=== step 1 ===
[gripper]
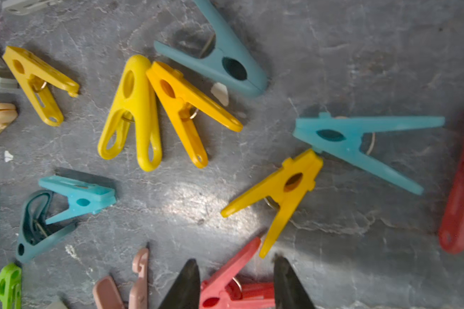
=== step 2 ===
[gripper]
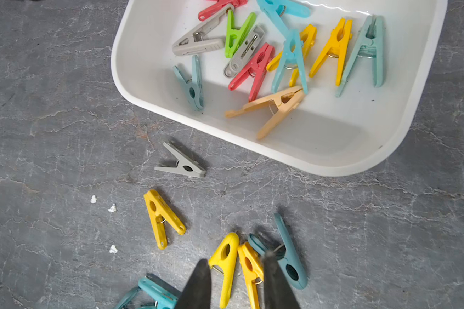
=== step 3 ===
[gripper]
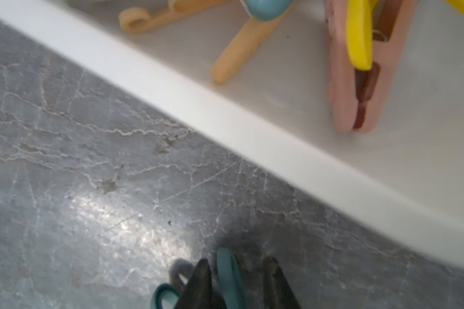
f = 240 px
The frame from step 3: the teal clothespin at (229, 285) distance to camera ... 9 cm
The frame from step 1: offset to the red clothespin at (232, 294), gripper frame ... left by 0 cm, then down by 4 cm, then forward by 2 cm
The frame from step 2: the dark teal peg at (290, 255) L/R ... right
